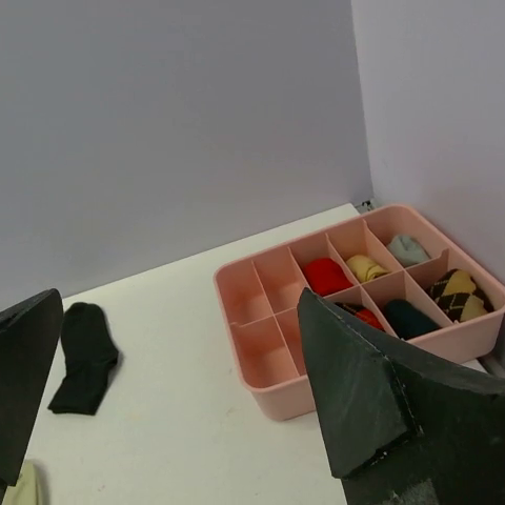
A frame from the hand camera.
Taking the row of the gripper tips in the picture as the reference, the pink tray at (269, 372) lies below it.
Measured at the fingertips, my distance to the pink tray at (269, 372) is 17.3 inches.
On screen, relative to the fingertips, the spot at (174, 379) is lower.
